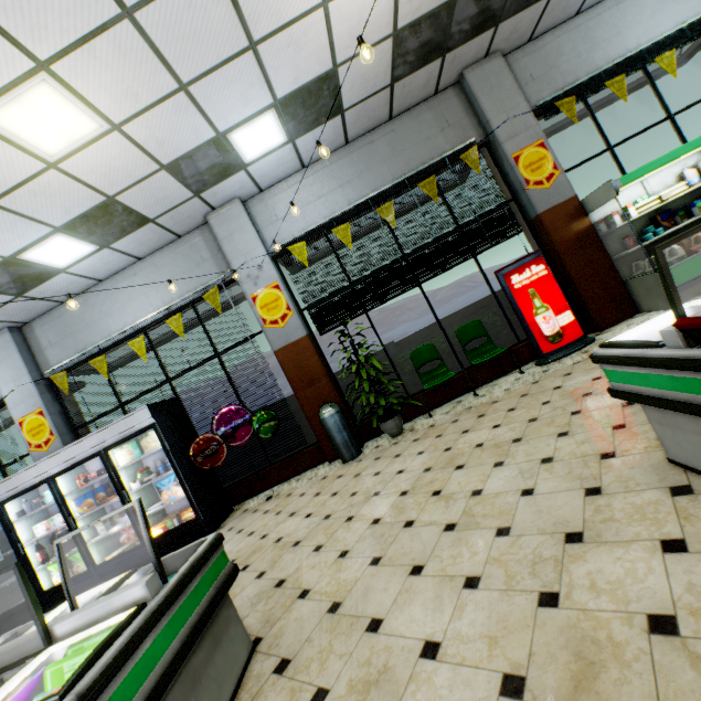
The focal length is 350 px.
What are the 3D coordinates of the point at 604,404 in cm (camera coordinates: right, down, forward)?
(240, 51, 335)

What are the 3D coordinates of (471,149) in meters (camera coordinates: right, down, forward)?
(2.06, -3.42, 6.01)

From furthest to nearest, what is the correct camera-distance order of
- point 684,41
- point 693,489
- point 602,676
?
1. point 684,41
2. point 693,489
3. point 602,676

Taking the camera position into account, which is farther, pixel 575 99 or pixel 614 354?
pixel 575 99

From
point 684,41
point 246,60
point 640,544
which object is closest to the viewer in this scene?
point 640,544

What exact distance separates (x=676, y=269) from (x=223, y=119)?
664 cm

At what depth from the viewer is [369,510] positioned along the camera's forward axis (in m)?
3.63

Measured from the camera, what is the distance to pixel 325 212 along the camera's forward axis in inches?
255

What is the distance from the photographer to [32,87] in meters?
3.23

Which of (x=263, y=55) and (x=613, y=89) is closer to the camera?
(x=263, y=55)

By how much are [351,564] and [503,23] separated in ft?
24.9

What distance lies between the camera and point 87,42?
10.2ft

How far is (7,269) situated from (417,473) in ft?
21.6

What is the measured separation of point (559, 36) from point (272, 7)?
5.47 meters

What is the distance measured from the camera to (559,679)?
4.46 feet

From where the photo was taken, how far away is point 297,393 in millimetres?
6304

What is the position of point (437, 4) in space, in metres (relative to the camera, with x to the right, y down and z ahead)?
(1.11, -4.41, 4.51)

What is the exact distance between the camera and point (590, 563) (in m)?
1.78

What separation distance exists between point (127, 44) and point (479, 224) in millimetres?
5242

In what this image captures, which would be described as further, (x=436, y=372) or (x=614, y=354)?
(x=436, y=372)

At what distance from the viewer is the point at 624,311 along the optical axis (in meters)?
5.85

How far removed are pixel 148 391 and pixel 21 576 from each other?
5.21 m

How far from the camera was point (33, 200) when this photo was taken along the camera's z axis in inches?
172
